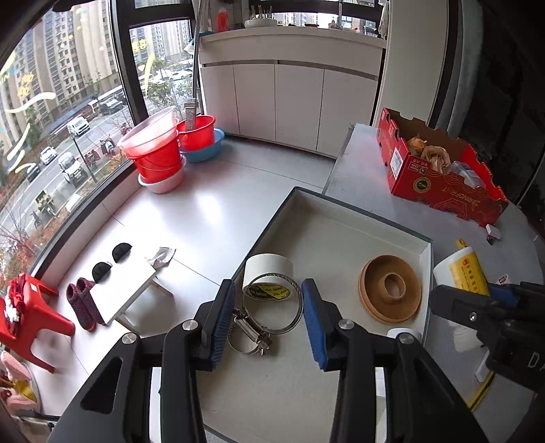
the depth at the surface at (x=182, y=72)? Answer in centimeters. 110.2 centimeters
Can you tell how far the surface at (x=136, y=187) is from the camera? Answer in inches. 46.1 inches
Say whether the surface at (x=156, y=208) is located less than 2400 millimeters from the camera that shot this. Yes
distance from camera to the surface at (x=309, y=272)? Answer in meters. 0.229 meters
